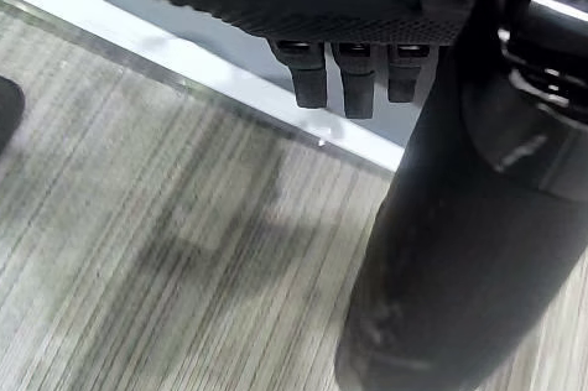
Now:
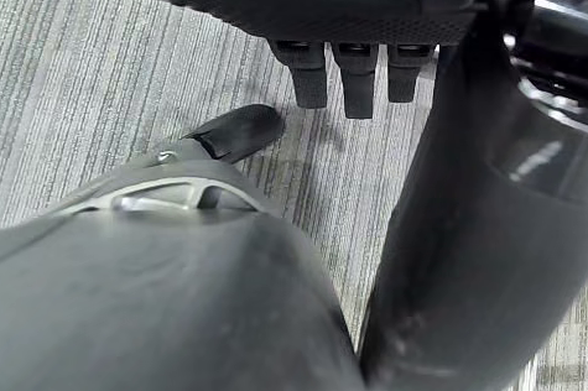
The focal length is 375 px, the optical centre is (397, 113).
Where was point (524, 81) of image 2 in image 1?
moved
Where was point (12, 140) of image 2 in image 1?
out of view
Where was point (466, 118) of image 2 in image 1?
on the gripper
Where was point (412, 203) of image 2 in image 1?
on the gripper
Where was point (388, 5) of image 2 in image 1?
on the gripper
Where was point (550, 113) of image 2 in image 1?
moved
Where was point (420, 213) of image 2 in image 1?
on the gripper
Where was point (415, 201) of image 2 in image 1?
on the gripper
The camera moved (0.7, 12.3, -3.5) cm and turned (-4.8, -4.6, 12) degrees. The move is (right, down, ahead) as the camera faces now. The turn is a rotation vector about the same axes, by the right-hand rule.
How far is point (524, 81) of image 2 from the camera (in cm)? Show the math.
Same point in image 1: it moved, so can't triangulate
Depth by eye ≈ 5.5 cm
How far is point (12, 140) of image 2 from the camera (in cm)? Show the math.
Same point in image 1: out of view, so can't triangulate
Depth by eye ≈ 45.8 cm
